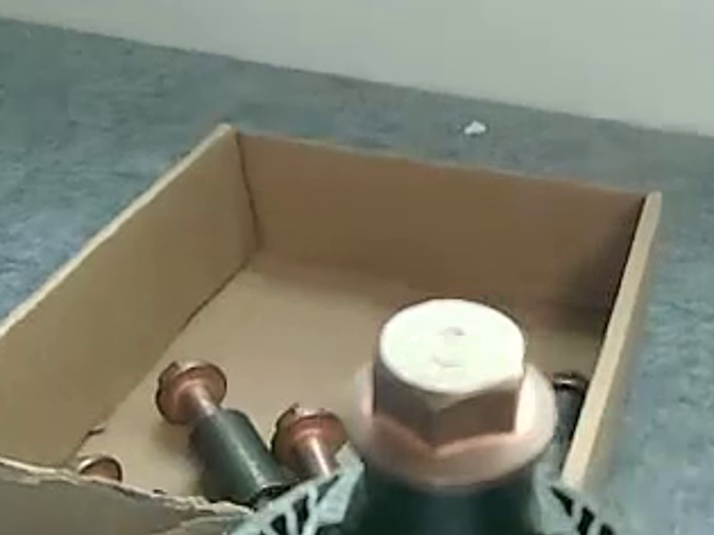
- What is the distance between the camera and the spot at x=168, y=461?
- 0.302 metres.
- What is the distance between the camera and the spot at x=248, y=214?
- 0.377 metres.
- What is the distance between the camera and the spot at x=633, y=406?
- 0.308 metres.
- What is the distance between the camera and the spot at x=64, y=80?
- 0.536 metres.
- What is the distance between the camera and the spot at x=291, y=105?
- 0.501 metres.
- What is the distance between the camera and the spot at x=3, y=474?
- 0.242 metres.
